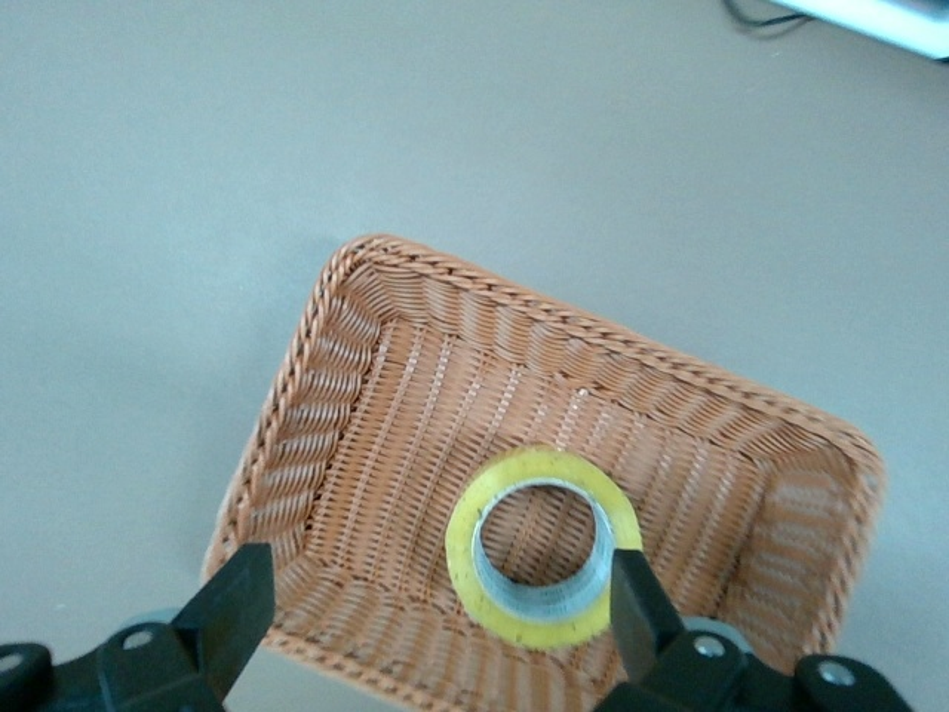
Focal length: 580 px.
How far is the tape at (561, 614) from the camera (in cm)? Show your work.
Physical size: about 11.3 cm
Edges: (501, 637), (578, 457)
Size in pixels = sqrt((578 - 501)^2 + (637 - 457)^2) = 196 px
Distance from the camera = focal length * physical size / size in pixels = 580 * 11.3 / 196 = 33.4 cm
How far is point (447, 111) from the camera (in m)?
0.398
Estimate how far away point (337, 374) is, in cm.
36.3
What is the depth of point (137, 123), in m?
0.401
